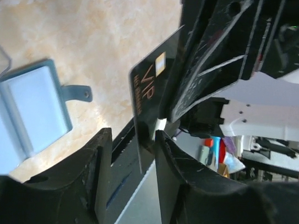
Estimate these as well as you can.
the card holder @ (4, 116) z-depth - 25 cm.
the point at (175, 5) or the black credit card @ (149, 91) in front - The black credit card @ (149, 91).
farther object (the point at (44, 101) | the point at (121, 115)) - The point at (121, 115).
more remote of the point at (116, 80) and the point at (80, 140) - The point at (116, 80).
